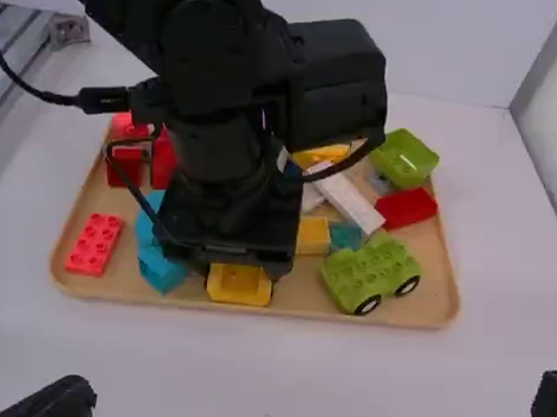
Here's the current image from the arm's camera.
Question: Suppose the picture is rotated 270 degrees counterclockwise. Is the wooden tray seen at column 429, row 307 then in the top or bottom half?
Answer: bottom

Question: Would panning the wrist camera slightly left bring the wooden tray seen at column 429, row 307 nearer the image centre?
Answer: no

